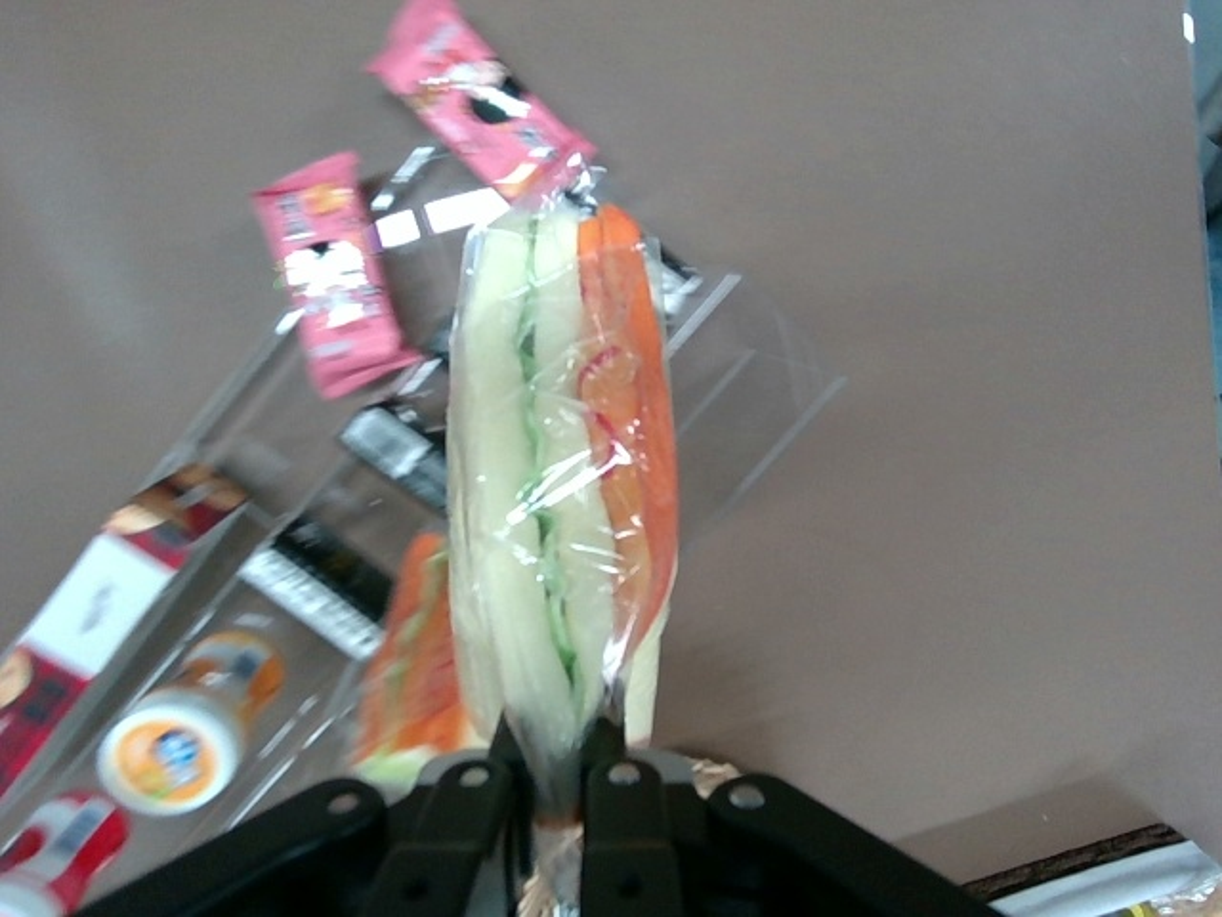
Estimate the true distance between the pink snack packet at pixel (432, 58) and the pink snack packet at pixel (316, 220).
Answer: 10.4 cm
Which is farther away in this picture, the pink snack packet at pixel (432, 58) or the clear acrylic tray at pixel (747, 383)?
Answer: the clear acrylic tray
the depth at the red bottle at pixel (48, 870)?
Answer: 36.9 cm
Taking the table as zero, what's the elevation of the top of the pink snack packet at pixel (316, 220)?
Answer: 6.8 cm
